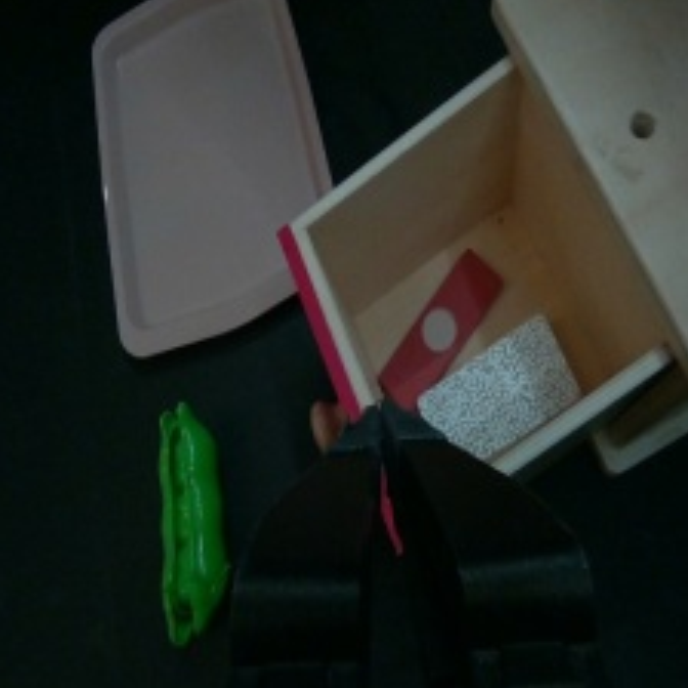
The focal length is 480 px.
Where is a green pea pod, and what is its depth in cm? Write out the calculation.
Pixel: (185, 514)
Edges: (162, 525), (224, 524)
Span in pixels = √((224 − 162)² + (525 − 524)²) = 62 px
Real span ≈ 3.0 cm
Distance = focal length × real span ÷ span in pixels = 480 × 3.0 ÷ 62 = 23.2 cm
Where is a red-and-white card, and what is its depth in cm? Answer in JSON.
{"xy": [449, 317], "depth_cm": 26.6}
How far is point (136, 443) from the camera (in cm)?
28.2
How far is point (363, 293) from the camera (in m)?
0.27
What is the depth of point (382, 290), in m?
0.28
